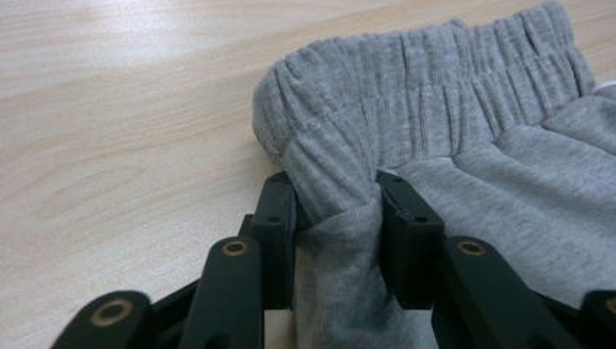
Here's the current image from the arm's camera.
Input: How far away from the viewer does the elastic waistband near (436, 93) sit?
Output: about 13.7cm
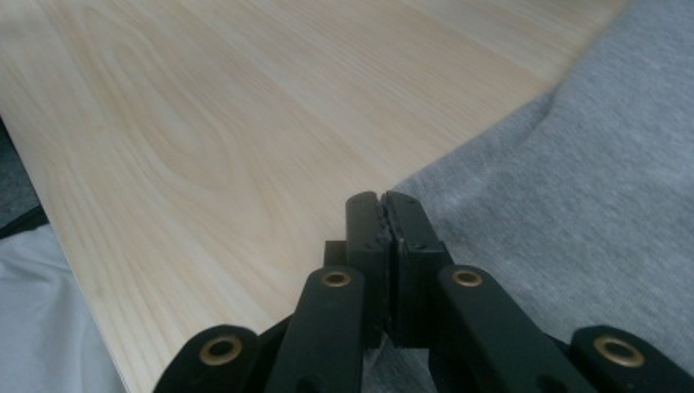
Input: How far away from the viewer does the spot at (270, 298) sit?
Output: about 12.0cm
